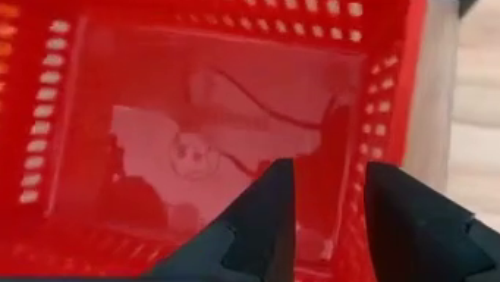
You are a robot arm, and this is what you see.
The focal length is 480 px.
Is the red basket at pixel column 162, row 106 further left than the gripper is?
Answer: yes
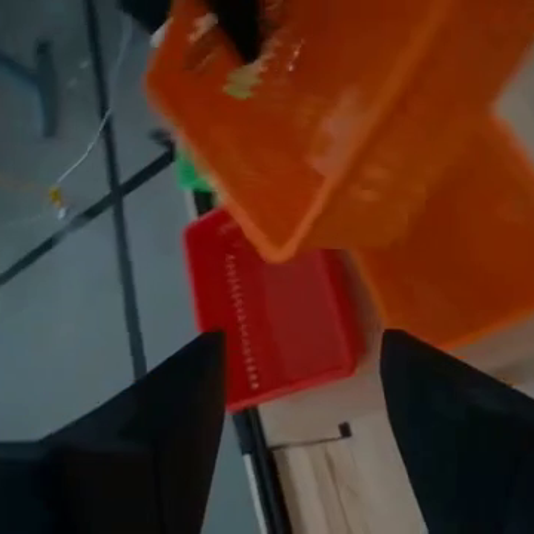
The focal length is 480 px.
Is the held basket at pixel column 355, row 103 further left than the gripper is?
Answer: no
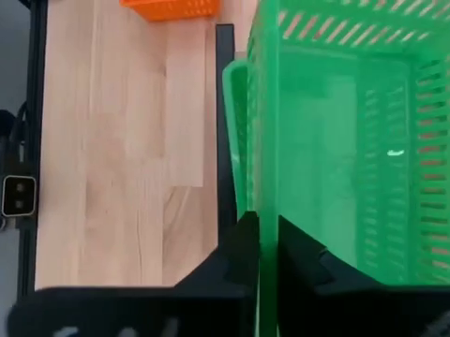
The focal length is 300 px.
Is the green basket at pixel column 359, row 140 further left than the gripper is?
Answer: no
